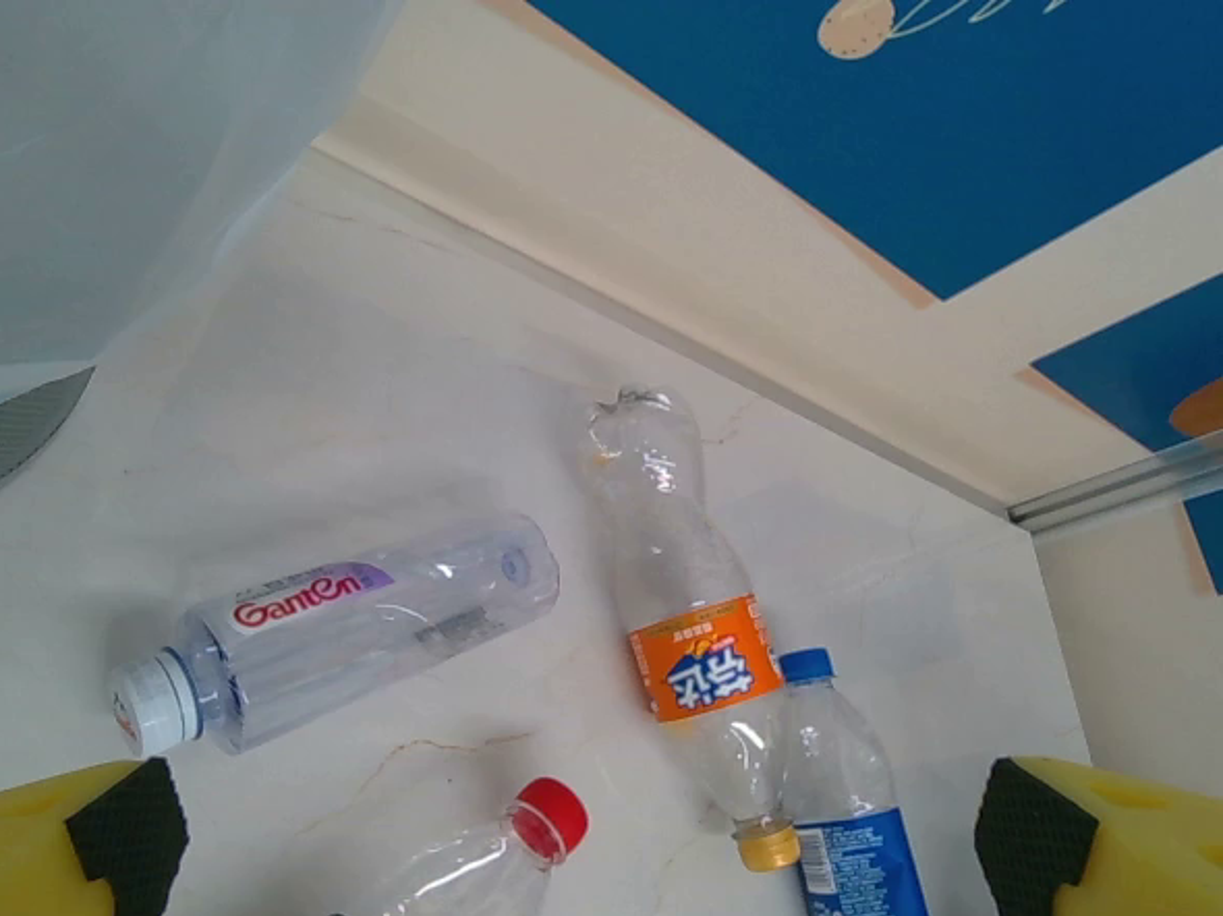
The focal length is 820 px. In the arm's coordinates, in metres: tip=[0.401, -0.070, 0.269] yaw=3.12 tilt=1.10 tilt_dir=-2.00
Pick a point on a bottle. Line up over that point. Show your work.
Bottle: pixel (266, 657)
Where the gripper would land: (109, 899)
Gap right in the image ≈ 0.022 m
Gap up in the image ≈ 0.074 m
Image right, in the arm's axes = (cos(yaw), sin(yaw)) = (cos(3.12), sin(3.12)) = (-1.000, 0.022)
Image up, in the arm's axes = (-sin(yaw), cos(yaw)) = (-0.022, -1.000)
Move = gap right · image right + gap up · image up = 0.022 · (-1.000, 0.022) + 0.074 · (-0.022, -1.000) = (-0.024, -0.074) m
Goal = tip + move = (0.401, -0.070) + (-0.024, -0.074) = (0.377, -0.144) m
Distance to move = √((-0.024)² + (-0.074)²) = 0.078 m
Lined up before moving (within 0.02 m)? 0.078 ≥ 0.02, so no
